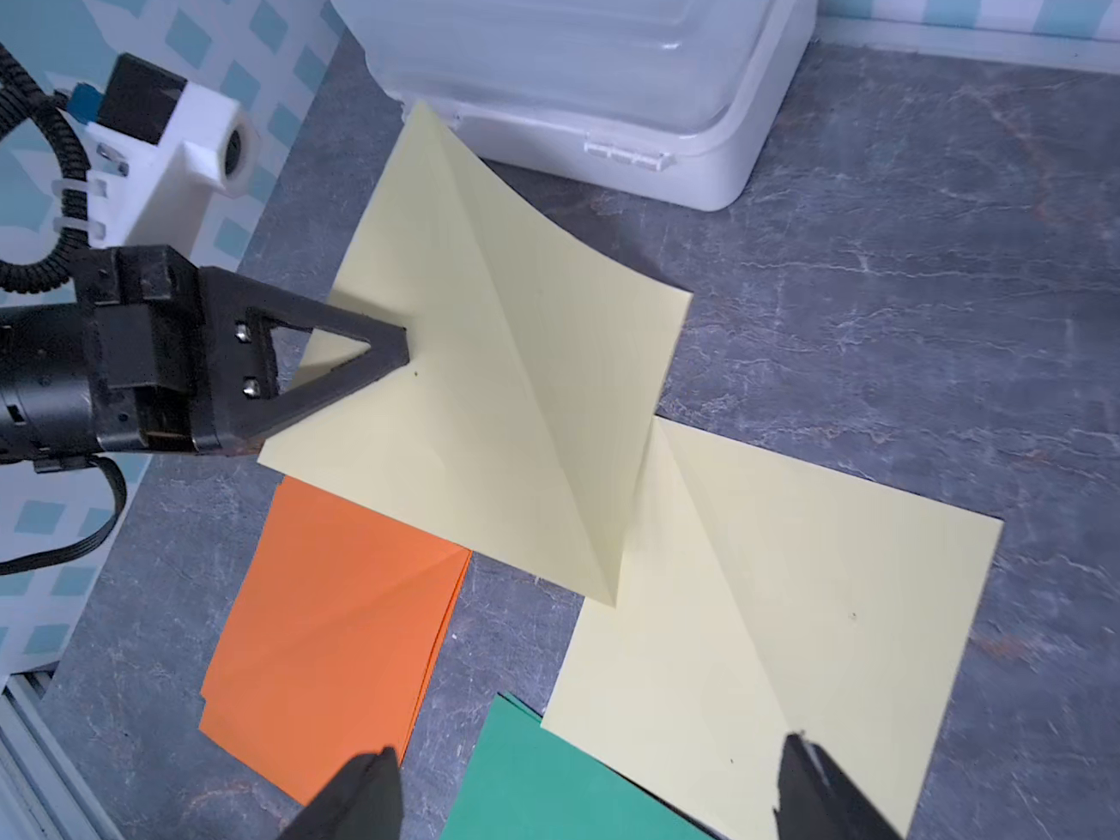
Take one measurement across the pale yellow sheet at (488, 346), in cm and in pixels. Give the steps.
Actual size ≈ 18.6 cm
Edge pixels: (335, 281), (651, 417)
Apparent size = √((651 - 335)² + (417 - 281)²) = 344 px
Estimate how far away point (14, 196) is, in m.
0.443
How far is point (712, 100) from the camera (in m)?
0.296
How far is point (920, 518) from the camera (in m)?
0.299
